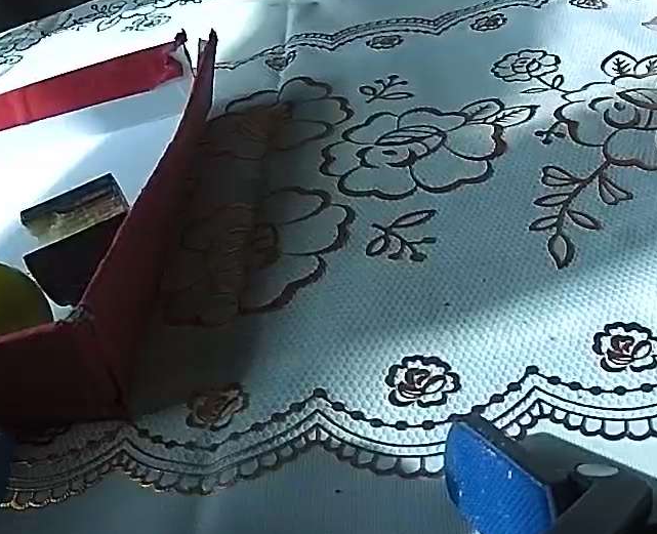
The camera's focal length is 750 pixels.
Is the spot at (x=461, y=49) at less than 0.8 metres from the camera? Yes.
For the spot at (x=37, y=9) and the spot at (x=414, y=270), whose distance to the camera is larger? The spot at (x=37, y=9).
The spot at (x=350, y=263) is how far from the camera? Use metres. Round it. 0.23 metres.
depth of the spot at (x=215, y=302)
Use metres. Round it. 0.23 metres.
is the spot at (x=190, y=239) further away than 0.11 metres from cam Yes.
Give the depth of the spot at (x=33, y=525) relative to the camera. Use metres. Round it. 0.17 metres.
